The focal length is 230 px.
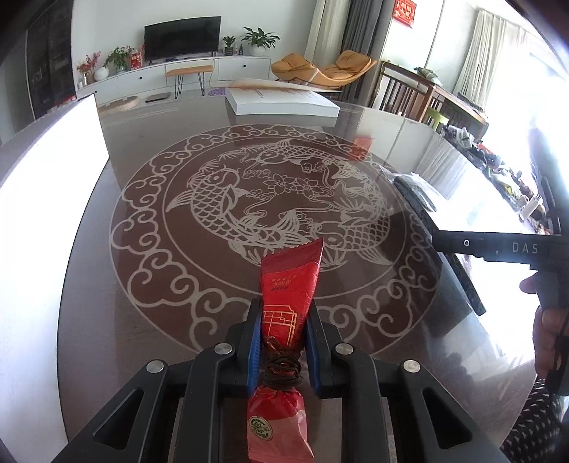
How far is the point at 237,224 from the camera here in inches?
7.43

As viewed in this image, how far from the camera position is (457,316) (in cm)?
16.0

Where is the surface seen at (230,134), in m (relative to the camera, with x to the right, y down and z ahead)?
(-0.077, -0.142, 0.301)

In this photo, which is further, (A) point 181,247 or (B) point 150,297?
(A) point 181,247

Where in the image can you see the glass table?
(414, 142)

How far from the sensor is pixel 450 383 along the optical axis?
11.6 centimetres

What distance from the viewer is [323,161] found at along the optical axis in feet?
0.93

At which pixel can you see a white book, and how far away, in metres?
(282,100), 0.372 metres

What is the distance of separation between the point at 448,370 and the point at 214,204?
258 mm

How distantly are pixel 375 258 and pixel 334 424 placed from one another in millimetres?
140

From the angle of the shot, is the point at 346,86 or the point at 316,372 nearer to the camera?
the point at 316,372

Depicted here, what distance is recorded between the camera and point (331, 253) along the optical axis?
18.5 centimetres

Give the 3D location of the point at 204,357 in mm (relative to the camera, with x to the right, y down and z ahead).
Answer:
(-28, 43, 66)

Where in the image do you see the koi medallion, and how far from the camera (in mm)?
(249, 200), 211 mm

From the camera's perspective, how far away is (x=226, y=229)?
0.18 metres

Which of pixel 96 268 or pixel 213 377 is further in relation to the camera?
pixel 96 268

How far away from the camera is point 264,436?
0.208 feet

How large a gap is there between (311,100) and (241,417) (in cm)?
49.5

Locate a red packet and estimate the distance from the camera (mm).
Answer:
[288, 292], 107 mm

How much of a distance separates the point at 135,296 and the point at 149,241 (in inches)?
1.95

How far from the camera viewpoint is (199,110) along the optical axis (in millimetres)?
361
